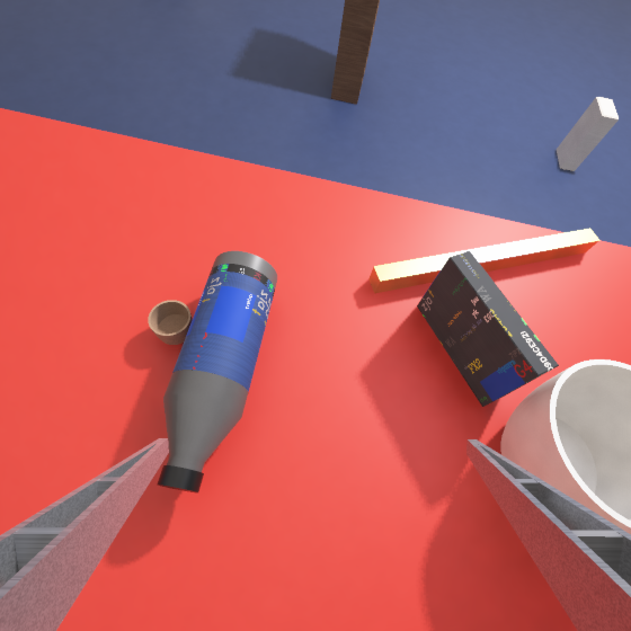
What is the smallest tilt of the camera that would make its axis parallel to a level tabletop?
60 degrees
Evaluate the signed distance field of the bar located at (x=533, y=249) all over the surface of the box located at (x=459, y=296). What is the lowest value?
2.2 cm
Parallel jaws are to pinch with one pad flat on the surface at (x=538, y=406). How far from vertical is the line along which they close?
88 degrees
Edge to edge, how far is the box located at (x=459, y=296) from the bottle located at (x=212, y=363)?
15.1 cm
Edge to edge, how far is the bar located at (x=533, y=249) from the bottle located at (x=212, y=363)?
10.4 cm
